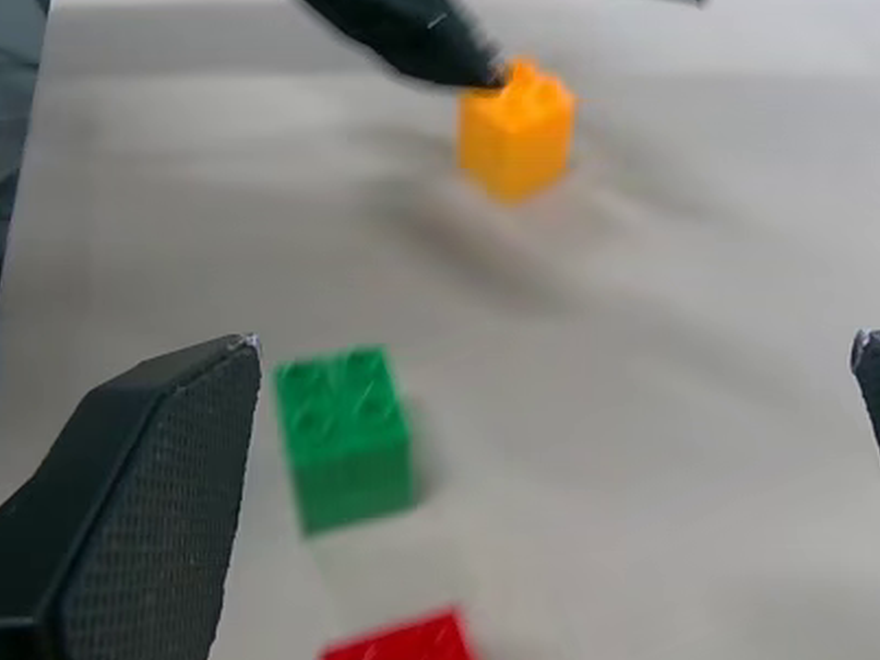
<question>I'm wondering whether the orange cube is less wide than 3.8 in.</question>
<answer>Yes.</answer>
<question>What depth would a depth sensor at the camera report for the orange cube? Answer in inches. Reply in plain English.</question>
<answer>That's 11.3 in.</answer>
